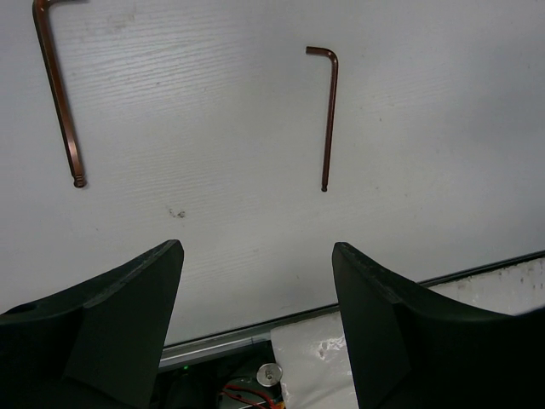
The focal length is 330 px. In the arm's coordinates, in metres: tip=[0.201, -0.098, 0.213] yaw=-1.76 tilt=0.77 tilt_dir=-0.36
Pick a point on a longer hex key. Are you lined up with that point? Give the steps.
Longer hex key: at (55, 94)
Where the gripper would land if it went straight down: (233, 201)
Offset right in the image ≈ -0.163 m
Offset up in the image ≈ 0.103 m
Image right, in the arm's axes = (cos(yaw), sin(yaw)) = (cos(-1.76), sin(-1.76)) = (-0.188, -0.982)
Image up, in the arm's axes = (-sin(yaw), cos(yaw)) = (0.982, -0.188)
Move = offset right × image right + offset up × image up = -0.163 × (-0.188, -0.982) + 0.103 × (0.982, -0.188) = (0.132, 0.141) m
Target = tip + move = (0.201, -0.098) + (0.132, 0.141) = (0.333, 0.043) m
Length of the move = √(0.132² + 0.141²) = 0.193 m
Lined up (within 0.02 m)? 0.193 ≥ 0.02, so no
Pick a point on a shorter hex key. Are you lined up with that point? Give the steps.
Shorter hex key: at (329, 119)
Where the gripper would land if it went straight down: (233, 201)
Offset right in the image ≈ 0.101 m
Offset up in the image ≈ 0.085 m
Image right, in the arm's axes = (cos(yaw), sin(yaw)) = (cos(-1.76), sin(-1.76)) = (-0.188, -0.982)
Image up, in the arm's axes = (-sin(yaw), cos(yaw)) = (0.982, -0.188)
Move = offset right × image right + offset up × image up = 0.101 × (-0.188, -0.982) + 0.085 × (0.982, -0.188) = (0.064, -0.115) m
Target = tip + move = (0.201, -0.098) + (0.064, -0.115) = (0.265, -0.213) m
Length of the move = √(0.064² + (-0.115)²) = 0.132 m
Lined up (within 0.02 m)? 0.132 ≥ 0.02, so no
